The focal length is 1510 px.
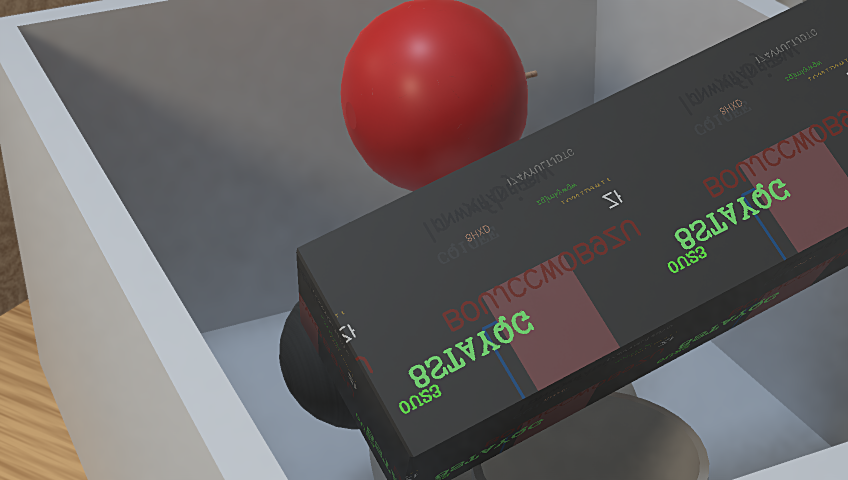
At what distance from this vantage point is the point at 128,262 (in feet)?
1.459

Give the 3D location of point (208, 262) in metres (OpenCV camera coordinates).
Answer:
(-0.101, 0.010, 0.703)

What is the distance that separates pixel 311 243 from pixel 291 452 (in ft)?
0.708

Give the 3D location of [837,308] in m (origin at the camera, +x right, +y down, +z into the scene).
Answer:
(0.166, 0.027, 0.604)

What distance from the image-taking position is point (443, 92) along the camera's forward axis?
56.7cm

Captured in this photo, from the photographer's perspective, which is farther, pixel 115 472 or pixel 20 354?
pixel 20 354

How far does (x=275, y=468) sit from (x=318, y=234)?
1.210 ft

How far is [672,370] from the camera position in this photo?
682 millimetres

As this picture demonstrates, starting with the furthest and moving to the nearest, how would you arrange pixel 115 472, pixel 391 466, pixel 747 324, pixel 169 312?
pixel 747 324, pixel 115 472, pixel 391 466, pixel 169 312

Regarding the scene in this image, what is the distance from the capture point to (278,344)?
2.325 ft

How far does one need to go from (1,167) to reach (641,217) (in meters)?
0.605

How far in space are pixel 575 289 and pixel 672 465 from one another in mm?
103

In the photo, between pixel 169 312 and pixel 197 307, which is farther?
pixel 197 307

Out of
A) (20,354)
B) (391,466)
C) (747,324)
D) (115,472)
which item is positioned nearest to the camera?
(391,466)

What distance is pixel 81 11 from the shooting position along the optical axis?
629mm

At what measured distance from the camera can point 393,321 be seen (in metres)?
0.433

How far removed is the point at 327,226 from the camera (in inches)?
28.41

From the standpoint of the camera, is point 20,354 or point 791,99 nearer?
point 791,99

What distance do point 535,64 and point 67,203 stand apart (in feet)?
0.980

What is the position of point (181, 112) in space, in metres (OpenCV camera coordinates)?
(-0.107, -0.056, 0.663)

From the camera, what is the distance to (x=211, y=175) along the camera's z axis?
2.242 ft

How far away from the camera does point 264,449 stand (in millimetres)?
364

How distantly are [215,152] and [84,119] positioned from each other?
0.062 metres
